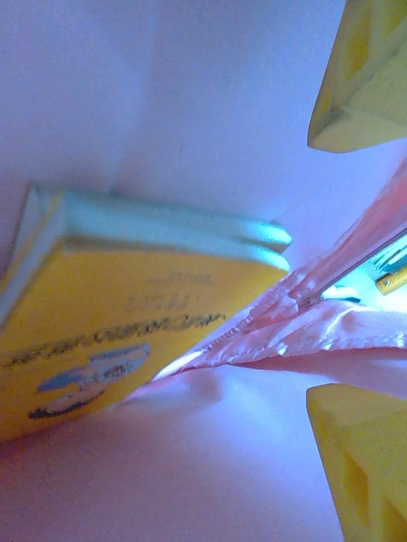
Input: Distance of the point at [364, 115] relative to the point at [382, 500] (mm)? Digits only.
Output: 77
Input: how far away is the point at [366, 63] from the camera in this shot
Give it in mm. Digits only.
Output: 61
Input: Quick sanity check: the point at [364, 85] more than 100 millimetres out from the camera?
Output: Nope
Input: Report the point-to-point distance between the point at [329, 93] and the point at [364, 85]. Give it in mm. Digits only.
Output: 15
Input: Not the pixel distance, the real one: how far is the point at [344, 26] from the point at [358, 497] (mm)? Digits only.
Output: 100
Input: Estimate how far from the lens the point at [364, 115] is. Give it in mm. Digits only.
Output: 74
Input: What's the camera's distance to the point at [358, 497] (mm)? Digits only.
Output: 70
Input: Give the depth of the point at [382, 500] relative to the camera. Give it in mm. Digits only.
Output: 58
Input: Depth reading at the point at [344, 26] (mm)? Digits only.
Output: 69
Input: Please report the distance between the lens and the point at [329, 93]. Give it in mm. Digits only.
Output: 76
